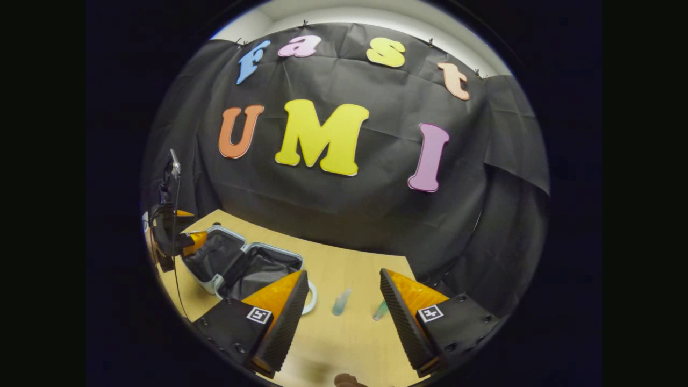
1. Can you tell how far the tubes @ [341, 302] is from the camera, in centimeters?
35.8 centimeters
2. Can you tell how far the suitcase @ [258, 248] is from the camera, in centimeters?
56.1 centimeters
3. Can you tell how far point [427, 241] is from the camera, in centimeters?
74.4 centimeters
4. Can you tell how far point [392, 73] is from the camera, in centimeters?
54.5 centimeters
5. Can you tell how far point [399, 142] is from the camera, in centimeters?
60.8 centimeters
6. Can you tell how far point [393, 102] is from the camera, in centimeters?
58.3 centimeters
